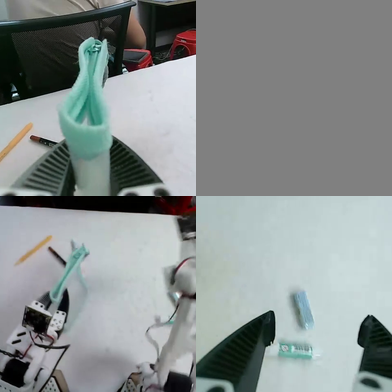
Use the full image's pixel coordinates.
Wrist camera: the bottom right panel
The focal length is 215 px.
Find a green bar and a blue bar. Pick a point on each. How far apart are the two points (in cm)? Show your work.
Green bar: at (296, 349), depth: about 32.7 cm
Blue bar: at (303, 309), depth: about 34.2 cm
Offset across the image: about 6.1 cm
Depth offset = 34.2 - 32.7 = 1.5 cm
Distance = sqrt(offset across the image^2 + depth offset^2) = sqrt(6.1^2 + 1.5^2) = 6.3 cm
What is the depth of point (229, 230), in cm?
34.9
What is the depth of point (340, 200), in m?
0.401
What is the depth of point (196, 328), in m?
0.308
